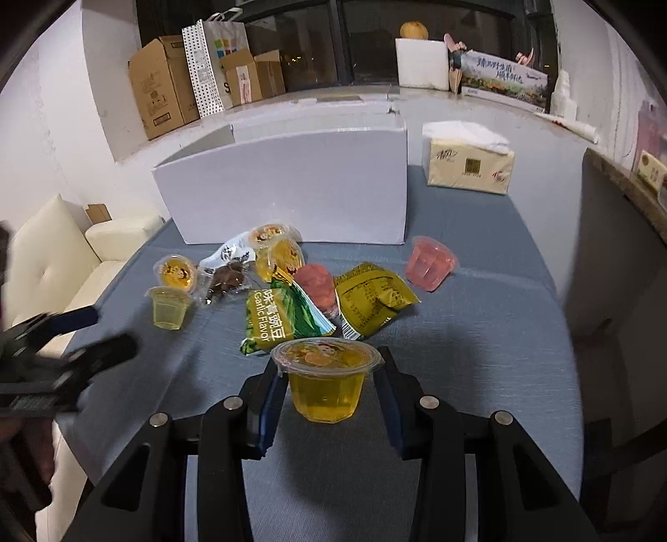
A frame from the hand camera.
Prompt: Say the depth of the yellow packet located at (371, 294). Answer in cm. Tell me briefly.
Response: 16.5 centimeters, roughly.

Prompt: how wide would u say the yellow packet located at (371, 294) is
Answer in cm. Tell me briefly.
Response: roughly 4.8 centimeters

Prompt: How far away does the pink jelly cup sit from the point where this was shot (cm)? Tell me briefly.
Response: It's about 19.4 centimeters away.

